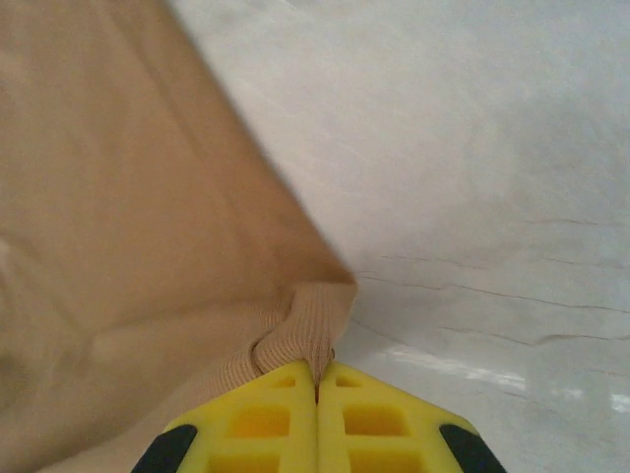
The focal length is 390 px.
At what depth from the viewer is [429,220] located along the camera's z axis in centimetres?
13.8

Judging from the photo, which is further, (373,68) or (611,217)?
(373,68)

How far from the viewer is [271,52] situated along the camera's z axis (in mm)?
154

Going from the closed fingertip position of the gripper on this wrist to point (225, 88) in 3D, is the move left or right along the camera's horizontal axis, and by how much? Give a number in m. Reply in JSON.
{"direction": "left", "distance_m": 0.038}

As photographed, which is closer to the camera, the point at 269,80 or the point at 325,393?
the point at 325,393

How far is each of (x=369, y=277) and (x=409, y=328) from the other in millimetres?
25

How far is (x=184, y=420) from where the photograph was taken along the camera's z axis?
6.5 cm

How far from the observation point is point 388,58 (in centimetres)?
13.3

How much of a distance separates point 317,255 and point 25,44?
20.2 centimetres

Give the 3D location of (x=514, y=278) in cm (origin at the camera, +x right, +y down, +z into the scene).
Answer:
(6.8, 1.4, 12.8)

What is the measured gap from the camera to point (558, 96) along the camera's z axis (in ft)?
0.367

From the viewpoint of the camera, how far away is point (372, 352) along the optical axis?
6.35 inches

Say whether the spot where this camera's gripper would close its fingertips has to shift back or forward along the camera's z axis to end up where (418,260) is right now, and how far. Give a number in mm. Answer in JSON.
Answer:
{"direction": "forward", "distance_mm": 50}

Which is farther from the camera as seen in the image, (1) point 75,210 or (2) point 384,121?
(1) point 75,210

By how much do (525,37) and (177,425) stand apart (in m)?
0.133

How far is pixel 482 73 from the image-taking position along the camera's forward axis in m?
0.120

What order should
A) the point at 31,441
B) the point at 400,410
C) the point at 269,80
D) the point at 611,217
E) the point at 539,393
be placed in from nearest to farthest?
the point at 400,410
the point at 611,217
the point at 539,393
the point at 269,80
the point at 31,441

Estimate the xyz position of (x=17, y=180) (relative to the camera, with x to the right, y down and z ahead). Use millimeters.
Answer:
(-182, -35, 238)

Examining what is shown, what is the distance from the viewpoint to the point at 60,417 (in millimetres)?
253

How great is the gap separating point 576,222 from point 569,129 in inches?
1.09

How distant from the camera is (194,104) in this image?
0.176 metres

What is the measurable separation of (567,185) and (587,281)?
30 millimetres

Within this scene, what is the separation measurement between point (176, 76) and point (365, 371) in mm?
156

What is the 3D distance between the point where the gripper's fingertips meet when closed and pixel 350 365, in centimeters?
8.0

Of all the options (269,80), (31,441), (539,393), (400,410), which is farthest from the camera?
(31,441)

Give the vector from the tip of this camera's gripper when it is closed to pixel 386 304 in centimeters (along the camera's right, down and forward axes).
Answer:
(2.9, -0.8, 6.1)

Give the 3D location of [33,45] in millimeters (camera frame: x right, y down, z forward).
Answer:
(-150, -104, 209)
